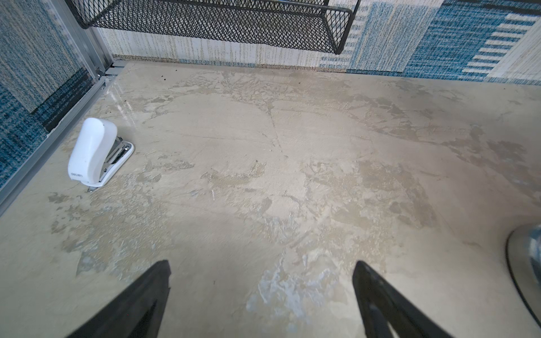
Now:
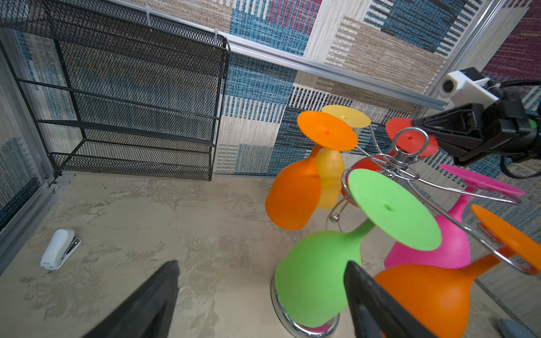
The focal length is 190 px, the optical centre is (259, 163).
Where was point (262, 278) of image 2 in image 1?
[481, 256]
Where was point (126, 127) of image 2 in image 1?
out of view
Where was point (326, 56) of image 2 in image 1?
out of view
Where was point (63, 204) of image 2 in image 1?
[111, 97]
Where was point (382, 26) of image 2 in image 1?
out of view
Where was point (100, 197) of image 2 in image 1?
[159, 91]
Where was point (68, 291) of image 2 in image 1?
[115, 227]
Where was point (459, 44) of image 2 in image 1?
out of view
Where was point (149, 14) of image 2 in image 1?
out of view
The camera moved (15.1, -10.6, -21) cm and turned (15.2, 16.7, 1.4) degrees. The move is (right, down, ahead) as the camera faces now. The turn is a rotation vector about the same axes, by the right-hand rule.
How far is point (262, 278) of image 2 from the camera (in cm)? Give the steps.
Same point in image 1: (481, 256)
Lens distortion: small, but non-square pixels can throw off triangulation
Depth ≈ 41.4 cm
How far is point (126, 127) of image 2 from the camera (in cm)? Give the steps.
Same point in image 1: out of view, so can't triangulate
Depth ≈ 49.0 cm
